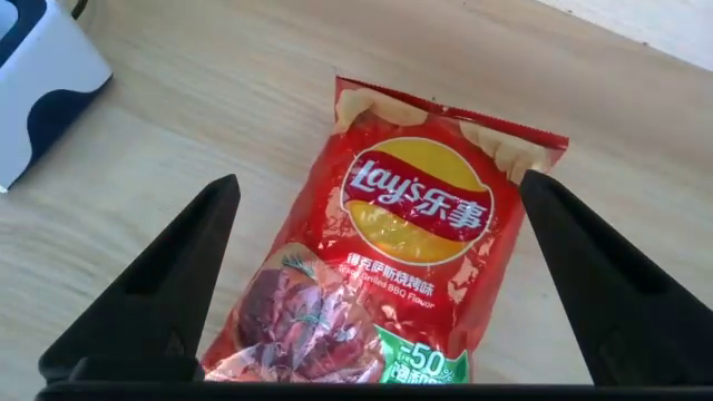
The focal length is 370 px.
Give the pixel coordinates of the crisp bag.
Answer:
[389, 245]

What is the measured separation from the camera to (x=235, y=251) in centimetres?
26.4

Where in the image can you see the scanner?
[32, 77]
